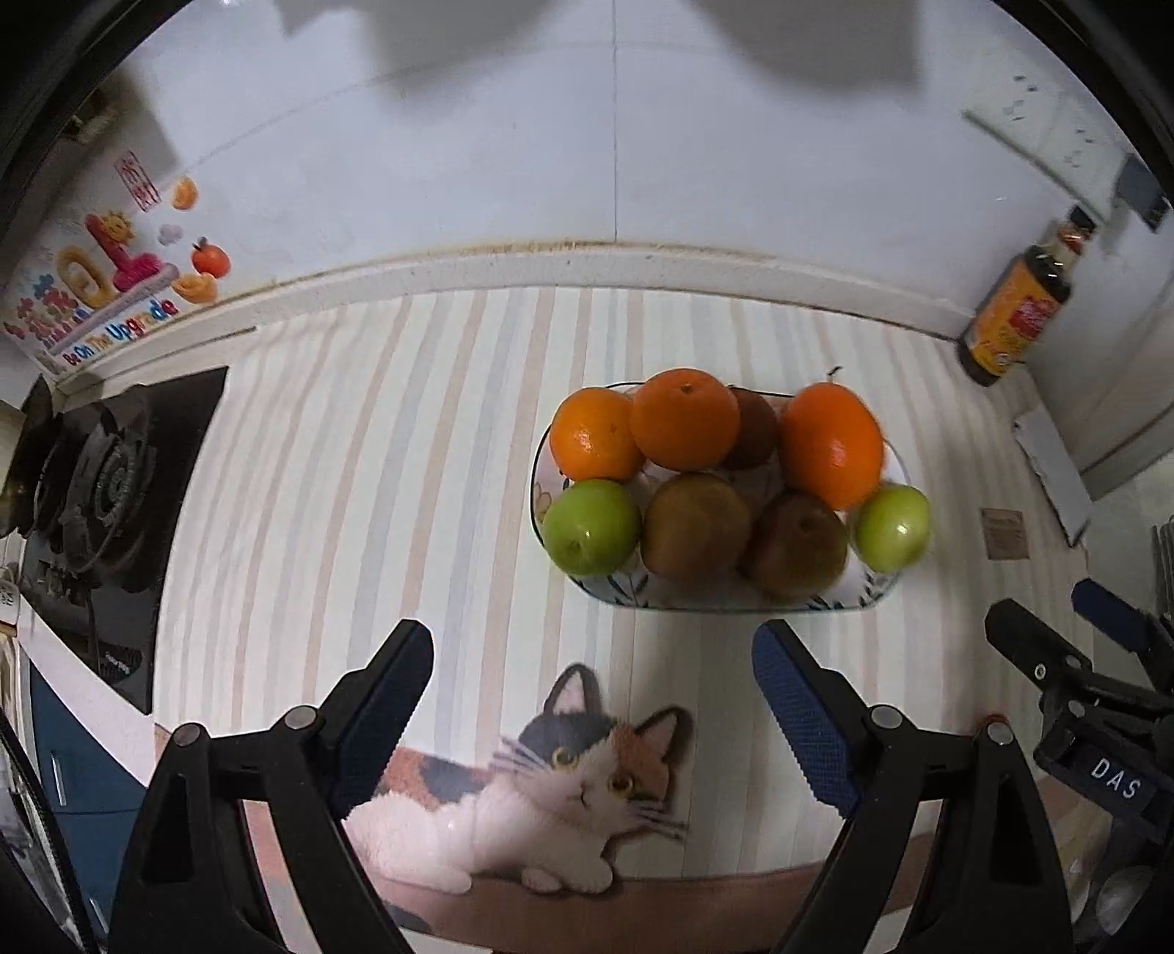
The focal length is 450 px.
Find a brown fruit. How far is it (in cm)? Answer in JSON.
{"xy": [695, 518], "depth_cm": 22.8}
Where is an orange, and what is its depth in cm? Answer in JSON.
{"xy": [687, 419], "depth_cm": 22.7}
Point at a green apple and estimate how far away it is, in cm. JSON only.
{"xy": [593, 525], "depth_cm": 23.3}
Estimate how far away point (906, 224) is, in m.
0.266
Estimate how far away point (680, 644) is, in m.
0.271
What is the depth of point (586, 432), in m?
0.258
